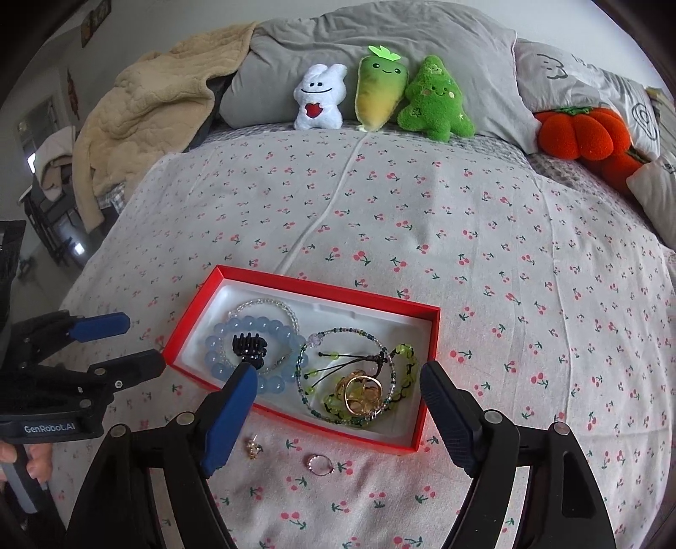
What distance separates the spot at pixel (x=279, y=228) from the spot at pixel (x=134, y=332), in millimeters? Looks like 212 mm.
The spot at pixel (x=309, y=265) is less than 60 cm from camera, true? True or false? true
